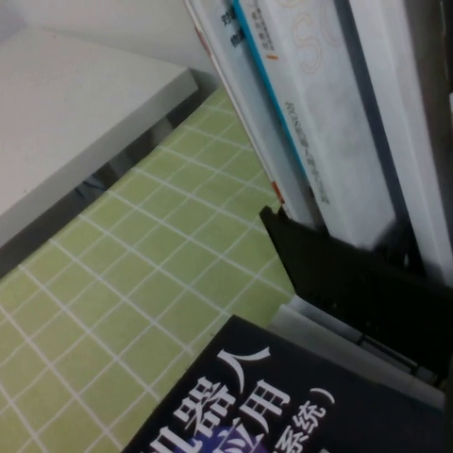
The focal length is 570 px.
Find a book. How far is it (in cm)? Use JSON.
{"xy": [221, 33], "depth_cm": 25.6}
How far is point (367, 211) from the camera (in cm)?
30.6
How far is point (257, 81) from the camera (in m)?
0.27
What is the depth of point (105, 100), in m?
0.78
